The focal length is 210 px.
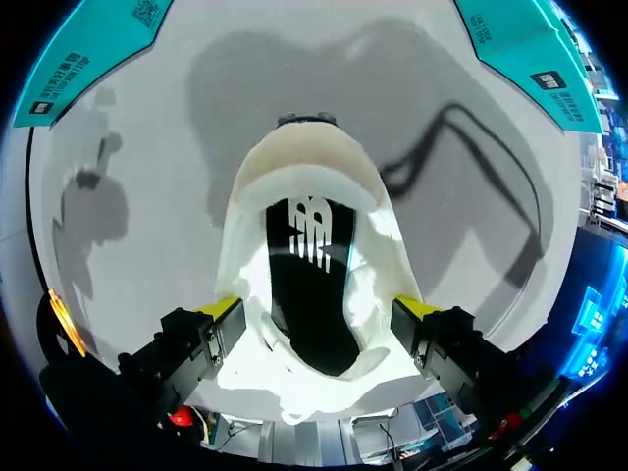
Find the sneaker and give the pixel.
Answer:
(303,177)

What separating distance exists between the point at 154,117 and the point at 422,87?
266 millimetres

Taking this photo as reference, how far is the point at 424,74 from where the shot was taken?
14.5cm

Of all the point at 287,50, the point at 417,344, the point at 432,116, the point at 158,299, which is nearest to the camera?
the point at 417,344

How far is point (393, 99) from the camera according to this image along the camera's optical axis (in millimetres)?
153

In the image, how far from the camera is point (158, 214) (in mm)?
164

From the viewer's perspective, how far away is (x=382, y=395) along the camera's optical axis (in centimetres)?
26.0

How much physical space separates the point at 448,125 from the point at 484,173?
2.87 inches

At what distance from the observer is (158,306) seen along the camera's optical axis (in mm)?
190

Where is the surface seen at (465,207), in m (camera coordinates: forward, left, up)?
(0.183, -0.162, 0.021)

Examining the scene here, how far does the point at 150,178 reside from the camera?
0.506 feet

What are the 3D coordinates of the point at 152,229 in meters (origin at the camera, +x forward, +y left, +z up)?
(0.167, 0.170, -0.003)

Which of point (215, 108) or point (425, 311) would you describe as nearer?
point (425, 311)

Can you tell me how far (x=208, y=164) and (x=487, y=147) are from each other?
29.4 centimetres

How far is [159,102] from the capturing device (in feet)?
0.443

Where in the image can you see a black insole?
(311, 293)

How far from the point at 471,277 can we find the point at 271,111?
292 millimetres

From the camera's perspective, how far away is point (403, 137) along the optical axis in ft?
0.533

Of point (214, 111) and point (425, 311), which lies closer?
point (425, 311)
